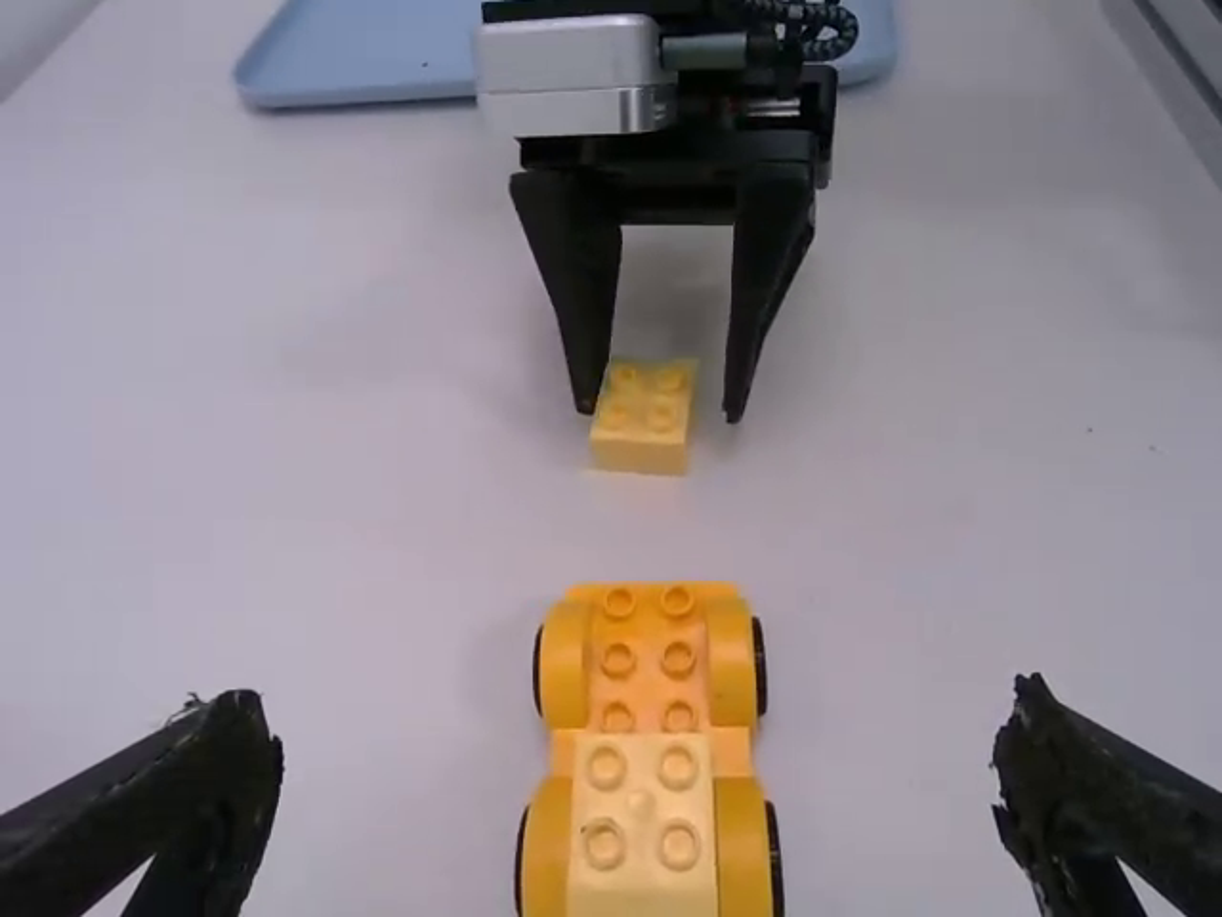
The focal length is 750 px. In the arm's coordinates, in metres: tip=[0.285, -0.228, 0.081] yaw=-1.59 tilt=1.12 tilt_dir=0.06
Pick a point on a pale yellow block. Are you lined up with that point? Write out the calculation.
Pale yellow block: at (650, 864)
Going straight down, the gripper lands at: (693, 856)
Offset right in the picture ~ -0.009 m
Offset up in the picture ~ -0.001 m
Picture right, in the arm's axes = (cos(yaw), sin(yaw)) = (cos(-1.59), sin(-1.59)) = (-0.019, -1.000)
Picture up, in the arm's axes = (-sin(yaw), cos(yaw)) = (1.000, -0.019)
Move = offset right * picture right + offset up * picture up = -0.009 * (-0.019, -1.000) + (-0.001) * (1.000, -0.019) = (-0.001, 0.009) m
Target = tip + move = (0.285, -0.228) + (-0.001, 0.009) = (0.284, -0.219) m
Distance to move = sqrt((-0.001)**2 + 0.009**2) = 0.009 m
Lined up (within 0.02 m)? 0.009 < 0.02, so yes
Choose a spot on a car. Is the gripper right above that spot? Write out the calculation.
Car: at (646, 765)
Going straight down, the gripper lands at: (693, 856)
Offset right in the picture ~ -0.009 m
Offset up in the picture ~ 0.019 m
Picture right, in the arm's axes = (cos(yaw), sin(yaw)) = (cos(-1.59), sin(-1.59)) = (-0.019, -1.000)
Picture up, in the arm's axes = (-sin(yaw), cos(yaw)) = (1.000, -0.019)
Move = offset right * picture right + offset up * picture up = -0.009 * (-0.019, -1.000) + 0.019 * (1.000, -0.019) = (0.019, 0.009) m
Target = tip + move = (0.285, -0.228) + (0.019, 0.009) = (0.304, -0.219) m
Distance to move = sqrt(0.019**2 + 0.009**2) = 0.021 m
Lined up (within 0.02 m)? 0.021 >= 0.02, so no
